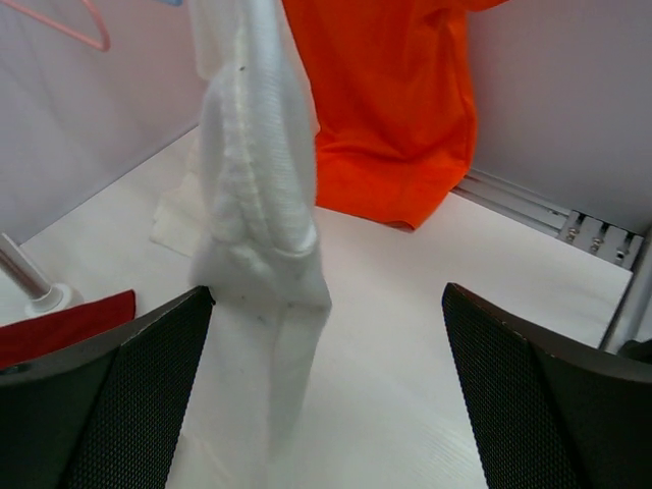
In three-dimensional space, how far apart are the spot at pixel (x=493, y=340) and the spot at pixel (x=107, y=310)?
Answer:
about 49.2 cm
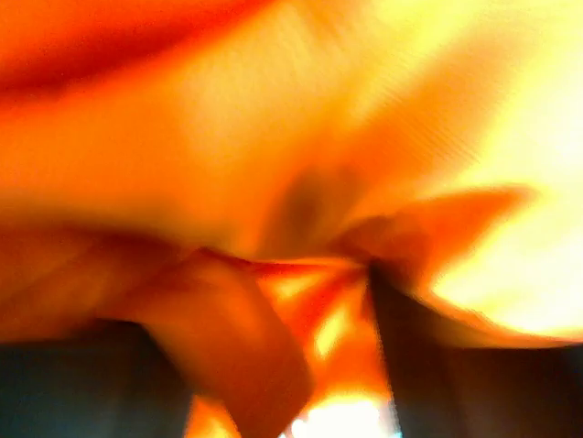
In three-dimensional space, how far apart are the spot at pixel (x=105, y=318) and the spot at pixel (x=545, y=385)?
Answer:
about 8.7 cm
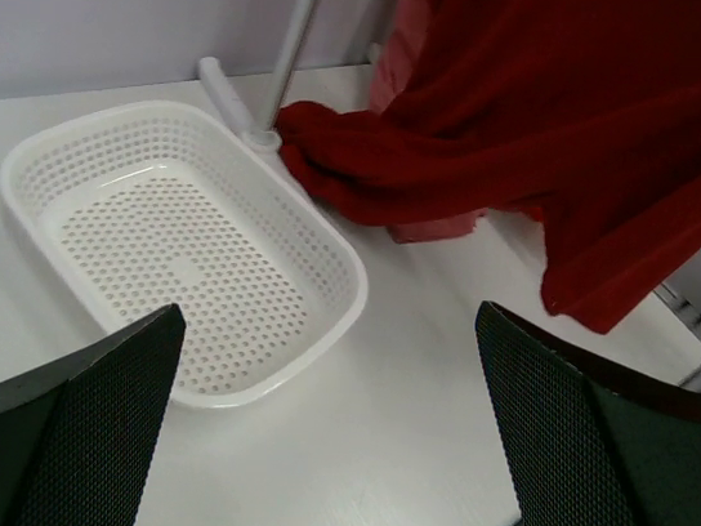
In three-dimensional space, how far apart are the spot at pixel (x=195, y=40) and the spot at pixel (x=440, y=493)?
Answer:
about 67.2 cm
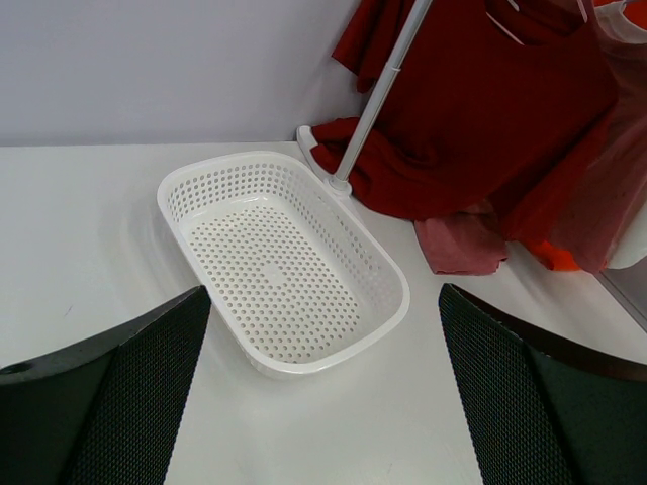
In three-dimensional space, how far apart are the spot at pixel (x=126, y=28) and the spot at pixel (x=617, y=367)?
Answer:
about 70.0 cm
